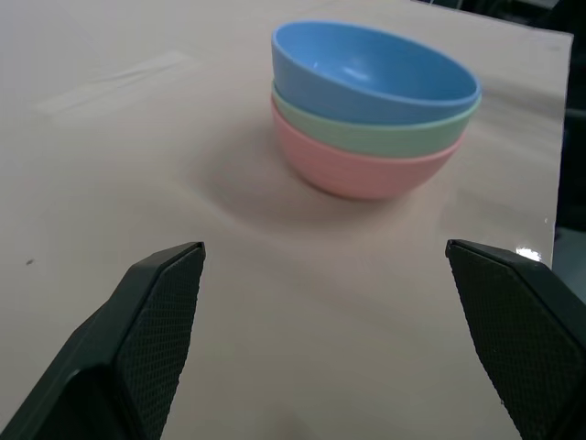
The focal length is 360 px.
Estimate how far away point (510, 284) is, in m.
0.074
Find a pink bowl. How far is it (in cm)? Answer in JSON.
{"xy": [352, 170], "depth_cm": 21.7}
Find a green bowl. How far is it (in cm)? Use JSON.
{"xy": [367, 132], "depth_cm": 19.7}
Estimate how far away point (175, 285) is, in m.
0.079
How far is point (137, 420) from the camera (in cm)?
6.1
